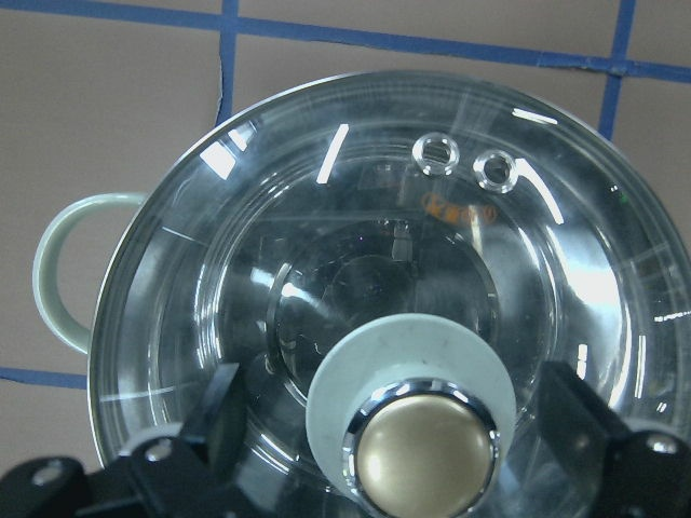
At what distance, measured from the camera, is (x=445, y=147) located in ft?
0.636

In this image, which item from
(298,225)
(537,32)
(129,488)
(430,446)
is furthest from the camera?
(537,32)

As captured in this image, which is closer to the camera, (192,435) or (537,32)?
(192,435)

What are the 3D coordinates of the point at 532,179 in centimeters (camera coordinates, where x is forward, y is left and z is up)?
(19.3, -6.8, 3.0)

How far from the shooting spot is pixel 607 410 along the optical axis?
116 mm

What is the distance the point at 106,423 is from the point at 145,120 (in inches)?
7.63

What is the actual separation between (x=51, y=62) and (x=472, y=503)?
1.093 ft

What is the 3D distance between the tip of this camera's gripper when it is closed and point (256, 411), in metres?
0.086

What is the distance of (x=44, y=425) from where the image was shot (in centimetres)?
34.0

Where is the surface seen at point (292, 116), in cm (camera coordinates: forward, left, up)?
(18.8, 2.3, 5.3)

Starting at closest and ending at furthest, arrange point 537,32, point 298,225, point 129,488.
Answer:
point 129,488, point 298,225, point 537,32

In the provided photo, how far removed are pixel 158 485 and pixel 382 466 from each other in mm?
66

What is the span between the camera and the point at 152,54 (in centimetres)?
30.7

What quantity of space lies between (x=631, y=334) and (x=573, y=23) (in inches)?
8.14

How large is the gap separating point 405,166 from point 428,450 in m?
0.108

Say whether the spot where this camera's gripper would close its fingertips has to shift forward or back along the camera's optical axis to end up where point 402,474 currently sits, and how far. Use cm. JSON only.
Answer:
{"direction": "back", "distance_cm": 2.3}

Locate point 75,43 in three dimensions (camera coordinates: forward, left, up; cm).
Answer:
(30.6, 17.0, 13.0)

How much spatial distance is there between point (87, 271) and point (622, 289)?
0.306 meters

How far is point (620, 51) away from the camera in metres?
0.310

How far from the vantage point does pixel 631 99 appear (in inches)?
12.37

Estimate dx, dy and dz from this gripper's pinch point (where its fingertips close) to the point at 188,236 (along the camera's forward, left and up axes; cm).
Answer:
(3.8, 7.6, 4.7)

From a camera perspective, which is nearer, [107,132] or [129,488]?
[129,488]

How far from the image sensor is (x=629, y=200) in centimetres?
18.2

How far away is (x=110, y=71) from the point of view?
0.308m

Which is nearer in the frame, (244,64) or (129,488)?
(129,488)

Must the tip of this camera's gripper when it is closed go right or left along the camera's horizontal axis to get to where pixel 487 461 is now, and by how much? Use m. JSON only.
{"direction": "right", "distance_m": 0.024}

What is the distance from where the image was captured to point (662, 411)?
197 millimetres
